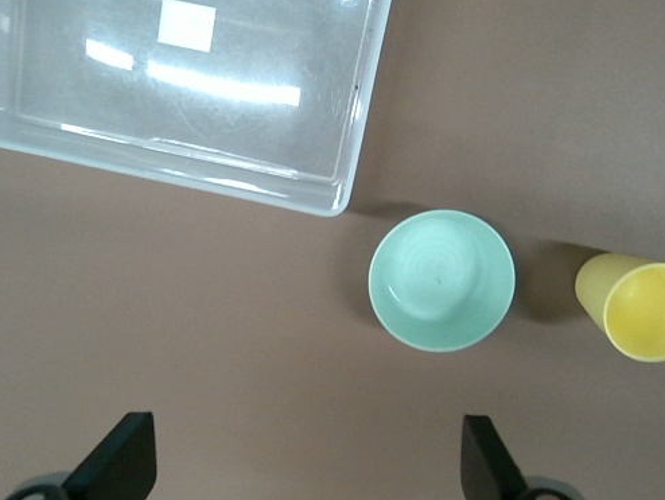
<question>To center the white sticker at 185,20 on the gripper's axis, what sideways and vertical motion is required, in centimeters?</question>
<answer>left 12.1 centimeters and up 22.8 centimeters</answer>
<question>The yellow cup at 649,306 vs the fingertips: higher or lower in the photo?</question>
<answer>higher</answer>
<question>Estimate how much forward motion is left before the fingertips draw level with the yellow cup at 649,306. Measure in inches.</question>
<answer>approx. 10.7 inches</answer>
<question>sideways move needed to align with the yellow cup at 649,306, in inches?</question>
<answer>right 10.6 inches</answer>
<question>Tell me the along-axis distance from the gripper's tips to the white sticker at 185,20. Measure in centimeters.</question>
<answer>approx. 29.1 centimeters</answer>
